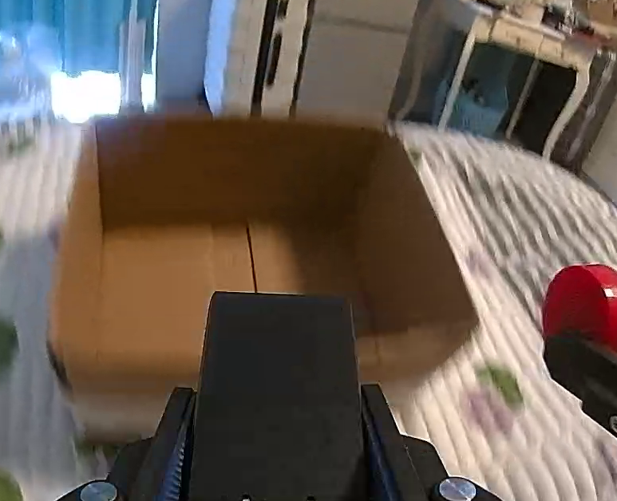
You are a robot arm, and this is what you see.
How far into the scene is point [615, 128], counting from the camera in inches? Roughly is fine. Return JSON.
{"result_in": 83}
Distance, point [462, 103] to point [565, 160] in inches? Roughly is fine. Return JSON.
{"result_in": 30}
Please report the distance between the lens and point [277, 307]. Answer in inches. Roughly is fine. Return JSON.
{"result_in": 5}
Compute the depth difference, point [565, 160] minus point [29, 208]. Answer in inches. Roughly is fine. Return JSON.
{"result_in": 75}
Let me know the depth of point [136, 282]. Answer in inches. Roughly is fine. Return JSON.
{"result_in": 14}
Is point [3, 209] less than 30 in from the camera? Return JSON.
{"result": true}
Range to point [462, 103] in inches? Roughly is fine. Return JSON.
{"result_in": 77}
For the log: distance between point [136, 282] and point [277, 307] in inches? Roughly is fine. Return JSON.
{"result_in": 10}
